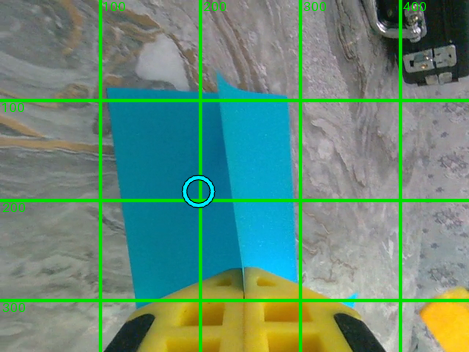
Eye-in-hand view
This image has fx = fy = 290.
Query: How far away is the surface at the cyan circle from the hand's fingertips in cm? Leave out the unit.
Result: 3.7
